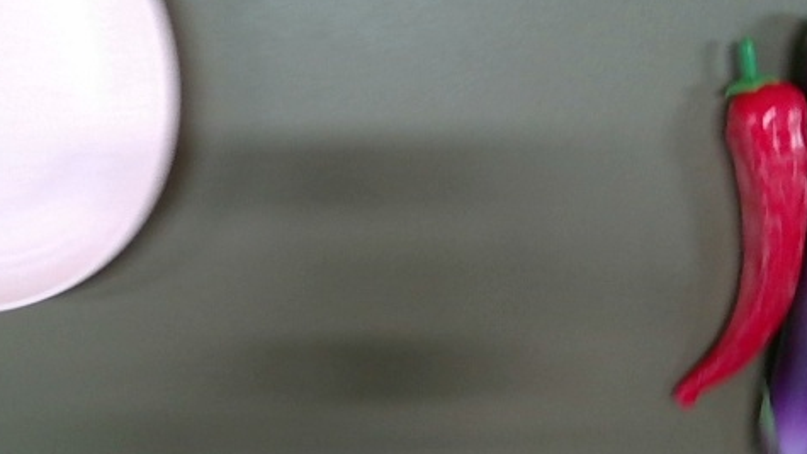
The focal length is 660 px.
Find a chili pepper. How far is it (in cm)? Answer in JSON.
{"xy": [767, 136], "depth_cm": 28.2}
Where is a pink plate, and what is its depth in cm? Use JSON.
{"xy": [12, 89], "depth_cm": 26.9}
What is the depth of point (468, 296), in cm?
31.9
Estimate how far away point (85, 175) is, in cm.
28.0
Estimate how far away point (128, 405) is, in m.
0.33
